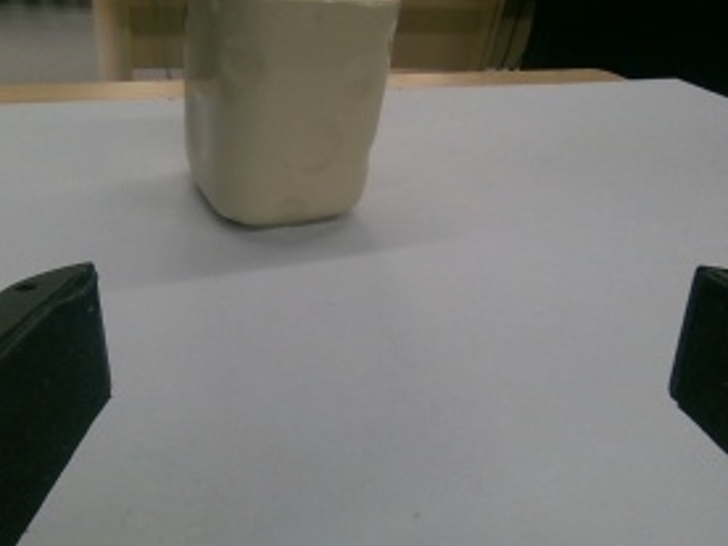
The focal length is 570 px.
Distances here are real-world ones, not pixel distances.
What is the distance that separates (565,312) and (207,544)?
0.189m

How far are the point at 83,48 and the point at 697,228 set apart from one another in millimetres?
2919

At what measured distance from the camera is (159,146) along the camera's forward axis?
1.136 ft

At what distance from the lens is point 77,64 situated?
2445mm

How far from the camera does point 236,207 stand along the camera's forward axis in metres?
0.267

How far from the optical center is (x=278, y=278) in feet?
0.839

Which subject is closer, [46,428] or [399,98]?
[46,428]

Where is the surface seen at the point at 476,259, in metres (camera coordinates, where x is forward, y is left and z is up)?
(0.296, -0.056, 0.007)

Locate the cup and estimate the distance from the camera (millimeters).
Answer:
(288,85), 237 millimeters

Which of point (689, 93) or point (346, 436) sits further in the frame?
point (689, 93)

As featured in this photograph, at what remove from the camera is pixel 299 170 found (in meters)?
0.264

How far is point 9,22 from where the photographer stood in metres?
2.820

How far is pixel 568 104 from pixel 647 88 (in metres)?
0.140

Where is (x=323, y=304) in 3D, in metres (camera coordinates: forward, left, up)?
(0.246, 0.018, -0.014)

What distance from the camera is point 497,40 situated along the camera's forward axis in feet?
6.338

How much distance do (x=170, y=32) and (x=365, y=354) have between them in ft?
5.042

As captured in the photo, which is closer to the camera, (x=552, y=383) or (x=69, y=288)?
(x=69, y=288)

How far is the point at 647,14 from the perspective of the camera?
134.5 cm
